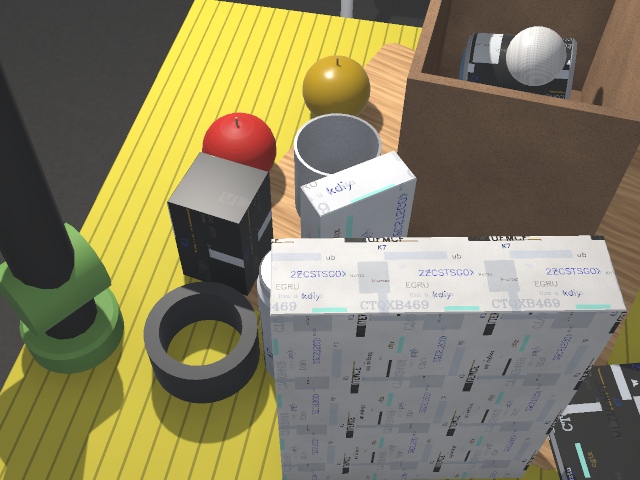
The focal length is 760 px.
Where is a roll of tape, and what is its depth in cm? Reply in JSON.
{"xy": [187, 313], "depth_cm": 73.2}
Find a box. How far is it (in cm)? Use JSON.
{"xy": [432, 350], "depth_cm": 47.2}
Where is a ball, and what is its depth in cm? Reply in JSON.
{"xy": [536, 56], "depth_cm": 71.4}
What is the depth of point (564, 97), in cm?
77.4
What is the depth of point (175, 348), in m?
0.732
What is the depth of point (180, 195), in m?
0.694
